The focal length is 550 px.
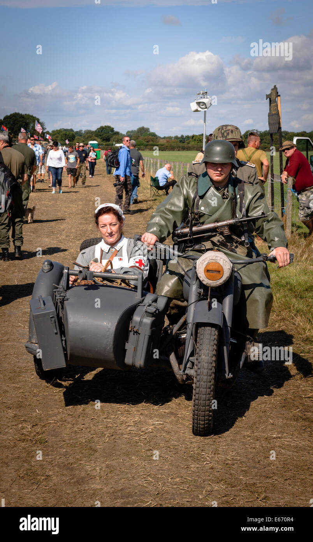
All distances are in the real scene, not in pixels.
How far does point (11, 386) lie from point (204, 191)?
2.36 meters

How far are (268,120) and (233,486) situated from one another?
34.8 ft

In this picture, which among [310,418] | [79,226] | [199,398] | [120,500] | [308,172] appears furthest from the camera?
[79,226]

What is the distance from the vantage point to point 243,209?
4.31 metres

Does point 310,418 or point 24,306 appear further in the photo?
point 24,306

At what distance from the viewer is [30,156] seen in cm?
1405

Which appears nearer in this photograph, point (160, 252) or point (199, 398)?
point (199, 398)

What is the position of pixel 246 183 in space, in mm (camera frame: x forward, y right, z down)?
(4387, 720, -701)

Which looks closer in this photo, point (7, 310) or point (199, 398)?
point (199, 398)

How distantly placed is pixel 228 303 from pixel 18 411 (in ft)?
6.10

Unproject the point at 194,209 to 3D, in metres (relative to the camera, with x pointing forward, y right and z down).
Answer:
(4.33, 0.30, -0.48)

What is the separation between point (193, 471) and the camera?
3.42 m

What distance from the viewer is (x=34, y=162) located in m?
14.8

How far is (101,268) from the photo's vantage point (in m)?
4.53

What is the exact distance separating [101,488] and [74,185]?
28.2 metres

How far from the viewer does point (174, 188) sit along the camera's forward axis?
4520 mm

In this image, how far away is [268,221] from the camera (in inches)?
168

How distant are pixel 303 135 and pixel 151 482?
45108mm

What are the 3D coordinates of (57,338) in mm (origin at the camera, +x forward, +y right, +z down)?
(3791, -684, 468)

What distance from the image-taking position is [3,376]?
4992 millimetres

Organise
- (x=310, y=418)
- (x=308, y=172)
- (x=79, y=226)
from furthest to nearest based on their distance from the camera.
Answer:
(x=79, y=226)
(x=308, y=172)
(x=310, y=418)

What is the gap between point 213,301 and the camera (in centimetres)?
374

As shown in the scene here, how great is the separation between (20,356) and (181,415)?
80.6 inches
